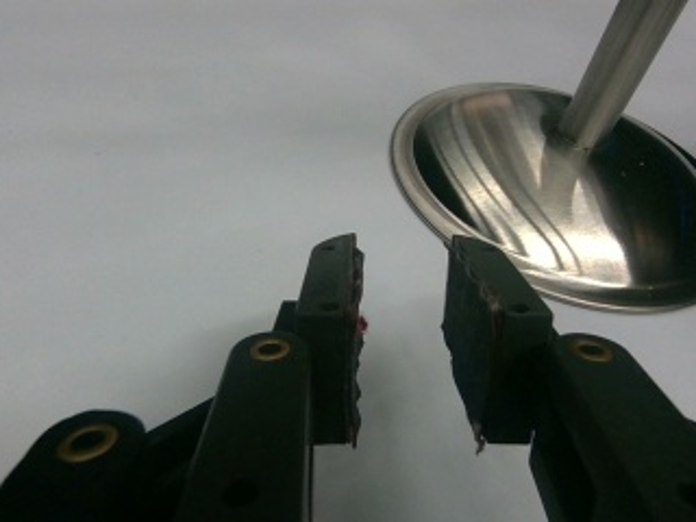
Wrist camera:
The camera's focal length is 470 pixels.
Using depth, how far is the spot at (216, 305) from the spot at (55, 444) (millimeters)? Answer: 83
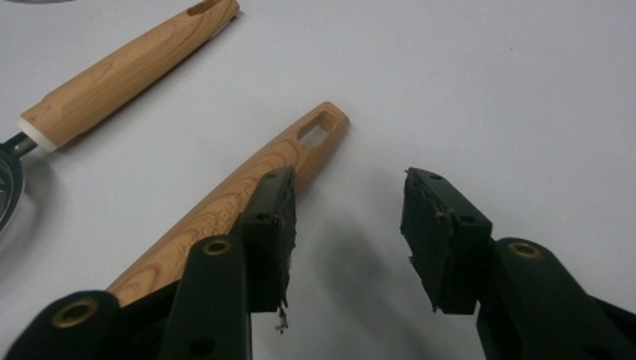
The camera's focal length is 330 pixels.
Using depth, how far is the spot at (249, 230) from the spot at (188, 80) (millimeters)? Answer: 128
